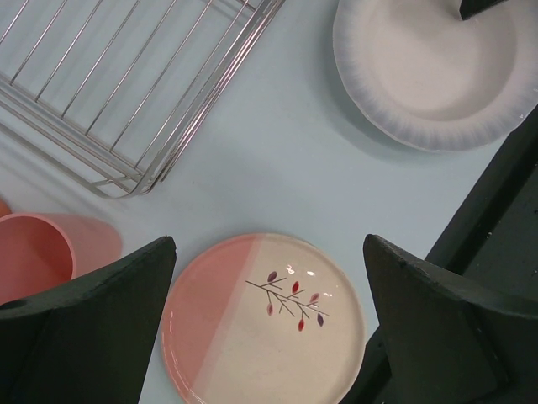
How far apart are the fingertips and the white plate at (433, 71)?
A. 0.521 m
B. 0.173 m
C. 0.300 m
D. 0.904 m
C
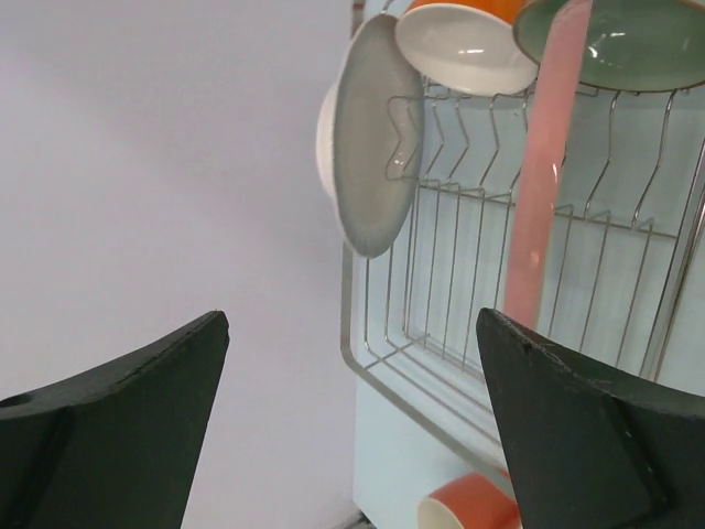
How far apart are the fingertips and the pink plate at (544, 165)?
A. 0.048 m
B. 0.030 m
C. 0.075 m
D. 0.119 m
D
